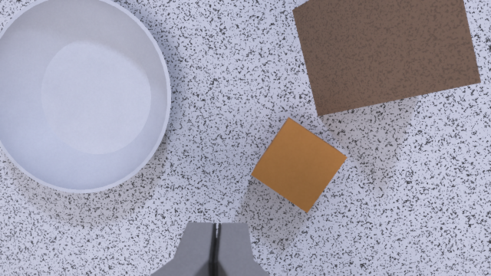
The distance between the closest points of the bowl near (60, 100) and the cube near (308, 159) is 6 cm.
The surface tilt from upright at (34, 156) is 38 deg.
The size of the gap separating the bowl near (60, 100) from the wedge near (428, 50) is 8 cm.
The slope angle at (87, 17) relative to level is 46 deg.
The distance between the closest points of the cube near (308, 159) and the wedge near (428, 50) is 1 cm.
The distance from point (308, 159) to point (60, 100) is 17 cm.
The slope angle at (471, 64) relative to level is 46 deg.
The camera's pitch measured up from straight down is 8 deg.
